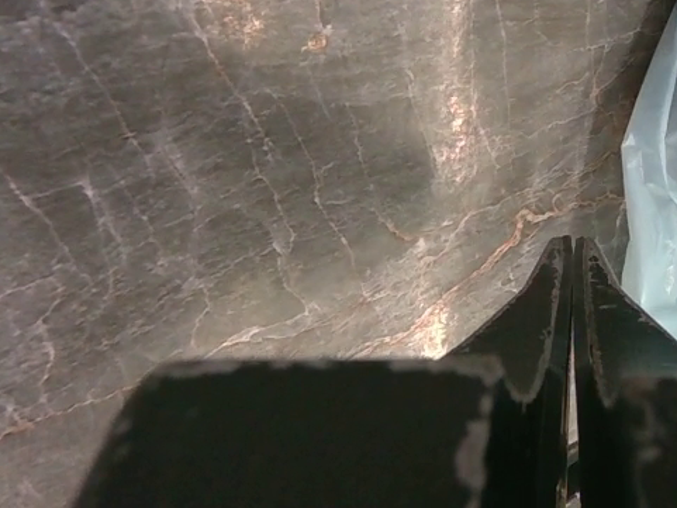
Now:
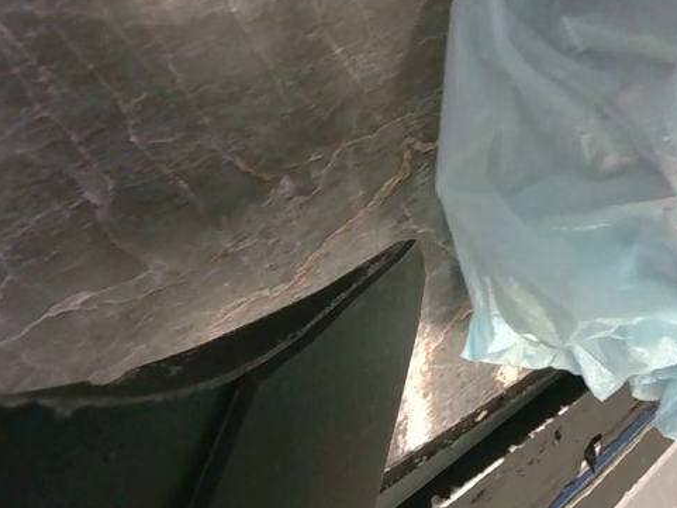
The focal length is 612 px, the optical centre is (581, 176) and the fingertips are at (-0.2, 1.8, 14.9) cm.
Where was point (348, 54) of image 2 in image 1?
[489, 134]
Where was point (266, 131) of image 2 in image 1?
[415, 198]
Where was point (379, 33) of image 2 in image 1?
[517, 117]
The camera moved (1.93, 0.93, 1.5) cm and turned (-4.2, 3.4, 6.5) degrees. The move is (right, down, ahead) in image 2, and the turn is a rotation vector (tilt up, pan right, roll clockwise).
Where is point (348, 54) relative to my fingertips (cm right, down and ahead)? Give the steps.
In image 1: (489, 134)
Lens distortion: small
Without the rotation = (489, 134) rotated by (4.2, -3.4, -6.5) degrees = (444, 101)
Shift in x = 444 − 348 = 96 px
Pixels from centre = 444 − 581 = -137 px
Depth = (focal length × move right − pixels from centre × move ahead) ÷ shift = (612 × 1.93 − (-137) × 1.5) ÷ 96 = (1181.16 − (-205.5)) ÷ 96 = 1386.66 ÷ 96 = 14.4 cm
Right of the camera = (x − centre x) × depth ÷ focal length = (348 − 581) × 14.4 ÷ 612 = -5.5 cm
Down from the camera = (y − centre y) × depth ÷ focal length = (54 − 176) × 14.4 ÷ 612 = -2.9 cm
From the fingertips = (right, down, depth) − fingertips = (-5.5, -2.9, 14.4) − (-0.2, 1.8, 14.9) = (-5.3, -4.7, -0.5) cm
Would closing now pinch that exact spot? no
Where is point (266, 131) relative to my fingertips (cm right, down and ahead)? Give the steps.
In image 1: (415, 198)
Lens distortion: small
Without the rotation = (415, 198) rotated by (4.2, -3.4, -6.5) degrees = (377, 174)
Shift in x = 377 − 266 = 111 px
Pixels from centre = 377 − 581 = -204 px
Depth = (focal length × move right − pixels from centre × move ahead) ÷ shift = (612 × 1.93 − (-204) × 1.5) ÷ 111 = (1181.16 − (-306)) ÷ 111 = 1487.16 ÷ 111 = 13.4 cm
Right of the camera = (x − centre x) × depth ÷ focal length = (266 − 581) × 13.4 ÷ 612 = -6.9 cm
Down from the camera = (y − centre y) × depth ÷ focal length = (131 − 176) × 13.4 ÷ 612 = -1.0 cm
From the fingertips = (right, down, depth) − fingertips = (-6.9, -1.0, 13.4) − (-0.2, 1.8, 14.9) = (-6.7, -2.8, -1.5) cm
Would closing now pinch that exact spot? no
